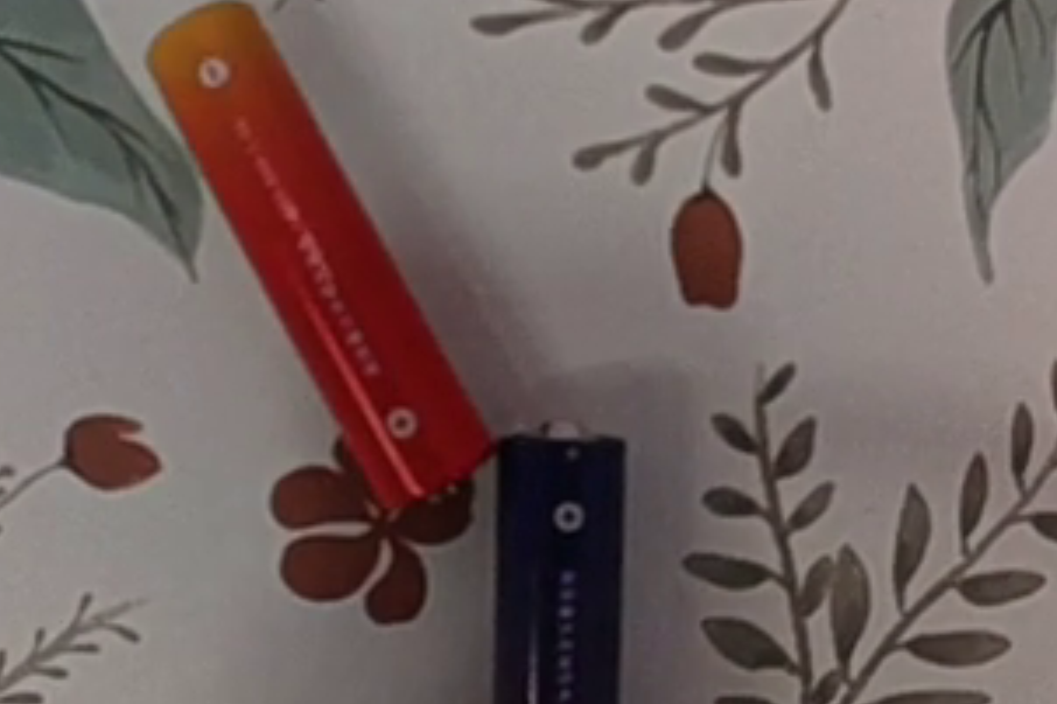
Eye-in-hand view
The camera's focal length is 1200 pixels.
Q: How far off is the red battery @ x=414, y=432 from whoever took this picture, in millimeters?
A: 91 millimeters
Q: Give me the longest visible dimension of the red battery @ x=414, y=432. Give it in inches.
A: 1.7 inches
